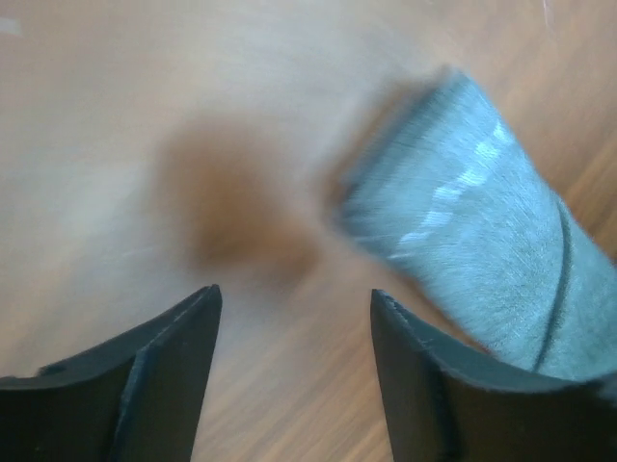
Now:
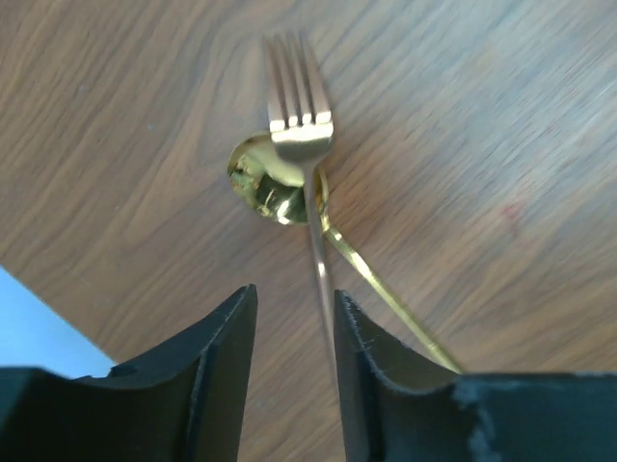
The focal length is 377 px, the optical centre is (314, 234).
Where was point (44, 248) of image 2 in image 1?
out of view
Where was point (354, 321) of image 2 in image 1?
on the gripper
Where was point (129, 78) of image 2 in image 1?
out of view
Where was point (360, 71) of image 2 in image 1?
out of view
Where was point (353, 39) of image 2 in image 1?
out of view
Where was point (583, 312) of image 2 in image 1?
out of view
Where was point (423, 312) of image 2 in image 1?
out of view
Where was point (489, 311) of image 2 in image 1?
out of view
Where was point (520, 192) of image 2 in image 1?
out of view
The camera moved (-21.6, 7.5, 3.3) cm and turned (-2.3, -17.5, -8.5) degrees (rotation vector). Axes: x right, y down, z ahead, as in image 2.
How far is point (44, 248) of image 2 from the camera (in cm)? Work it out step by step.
Match in image 1: out of view, so can't triangulate
Depth by eye ≈ 21.9 cm
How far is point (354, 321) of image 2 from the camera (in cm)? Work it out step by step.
Match in image 1: it moves with the camera, so can't triangulate
Depth by eye ≈ 10.5 cm
